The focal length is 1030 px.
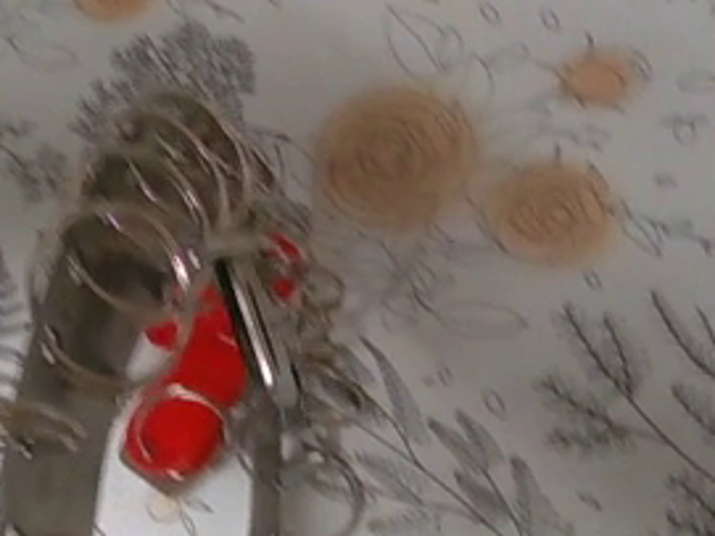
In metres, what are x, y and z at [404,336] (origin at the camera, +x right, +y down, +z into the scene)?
(0.011, 0.016, 0.249)

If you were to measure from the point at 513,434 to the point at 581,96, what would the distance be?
87 millimetres

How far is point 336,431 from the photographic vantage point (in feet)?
0.798

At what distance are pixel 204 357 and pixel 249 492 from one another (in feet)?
0.114

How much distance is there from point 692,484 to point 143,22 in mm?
191

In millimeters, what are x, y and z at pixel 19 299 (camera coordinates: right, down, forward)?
(-92, 9, 271)

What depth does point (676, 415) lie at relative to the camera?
23.2cm

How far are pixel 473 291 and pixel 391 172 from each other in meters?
0.038

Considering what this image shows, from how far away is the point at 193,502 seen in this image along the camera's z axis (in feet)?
0.795

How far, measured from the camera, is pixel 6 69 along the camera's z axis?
11.85 inches

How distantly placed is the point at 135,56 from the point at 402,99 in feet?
0.262

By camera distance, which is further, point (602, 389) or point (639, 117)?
point (639, 117)

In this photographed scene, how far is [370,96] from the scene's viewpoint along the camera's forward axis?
0.275 m

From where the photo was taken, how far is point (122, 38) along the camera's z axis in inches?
11.70

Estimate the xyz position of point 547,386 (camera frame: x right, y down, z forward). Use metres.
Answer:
(0.042, 0.027, 0.239)

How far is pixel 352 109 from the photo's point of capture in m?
0.275

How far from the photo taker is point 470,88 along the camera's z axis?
271 millimetres

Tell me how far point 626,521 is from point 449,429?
4.2cm

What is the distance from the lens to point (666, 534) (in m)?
0.224
